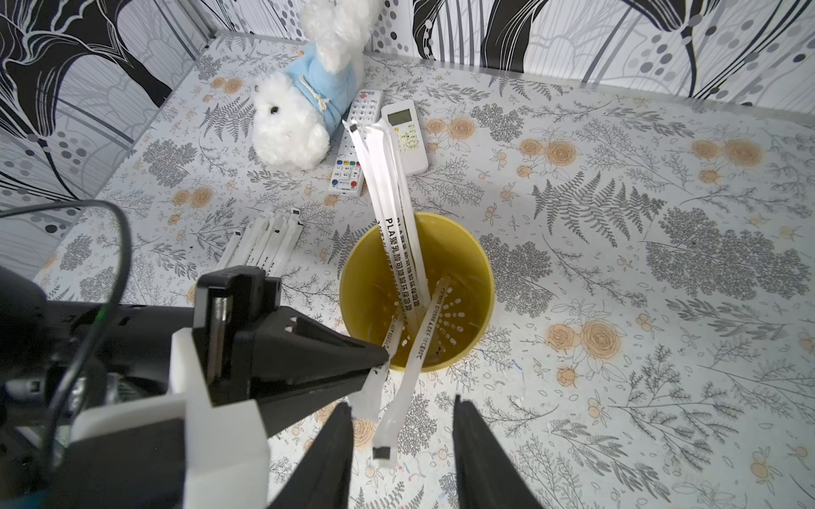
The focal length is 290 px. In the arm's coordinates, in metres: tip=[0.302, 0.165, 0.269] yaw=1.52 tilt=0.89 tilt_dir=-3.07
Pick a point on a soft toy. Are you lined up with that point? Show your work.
Soft toy: pixel (304, 98)
Where the gripper would land if lowered straight down: (438, 399)
Error right in the image ≈ -0.166 m
Error up in the image ≈ 0.351 m
Image right, in the arm's axes = (cos(yaw), sin(yaw)) = (cos(1.52), sin(1.52)) = (0.051, 0.999)
Image up, in the arm's axes = (-sin(yaw), cos(yaw)) = (-0.999, 0.051)
Move = error right × image right + error up × image up = -0.166 × (0.051, 0.999) + 0.351 × (-0.999, 0.051) = (-0.359, -0.148) m
Target = tip + move = (0.302, 0.165) + (-0.359, -0.148) = (-0.057, 0.017) m
Length of the move = √((-0.359)² + (-0.148)²) = 0.388 m
Lined up (within 0.02 m)? 0.388 ≥ 0.02, so no
